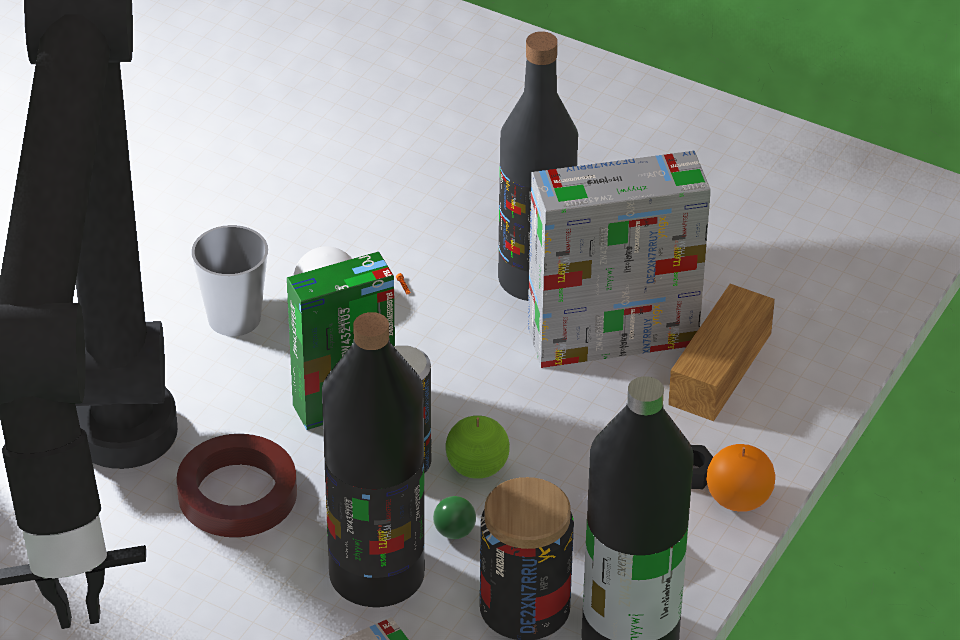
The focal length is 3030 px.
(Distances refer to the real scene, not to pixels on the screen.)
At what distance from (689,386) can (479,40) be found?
0.615 metres

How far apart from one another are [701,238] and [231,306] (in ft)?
1.526

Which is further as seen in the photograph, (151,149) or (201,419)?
(151,149)

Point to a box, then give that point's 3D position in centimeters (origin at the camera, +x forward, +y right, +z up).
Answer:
[617, 257], at (289.6, 13.1, 6.0)

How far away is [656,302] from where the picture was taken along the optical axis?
2948 millimetres

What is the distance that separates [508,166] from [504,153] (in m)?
0.013

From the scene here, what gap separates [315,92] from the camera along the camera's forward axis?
3287 millimetres

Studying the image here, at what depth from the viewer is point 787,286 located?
306.6cm

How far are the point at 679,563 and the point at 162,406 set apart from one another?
1.826 ft

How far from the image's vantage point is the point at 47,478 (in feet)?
7.639

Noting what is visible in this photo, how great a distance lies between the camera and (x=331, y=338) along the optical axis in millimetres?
2844

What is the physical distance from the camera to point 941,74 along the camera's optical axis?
14.484 ft

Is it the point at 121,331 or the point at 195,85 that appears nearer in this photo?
the point at 121,331

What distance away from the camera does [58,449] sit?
91.62 inches

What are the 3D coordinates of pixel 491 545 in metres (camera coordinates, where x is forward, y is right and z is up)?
(2.649, 0.010, -0.197)

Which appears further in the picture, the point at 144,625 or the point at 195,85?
the point at 195,85

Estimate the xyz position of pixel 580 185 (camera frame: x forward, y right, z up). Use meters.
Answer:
(2.864, 0.095, 0.127)

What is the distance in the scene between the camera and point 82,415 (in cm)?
287.5
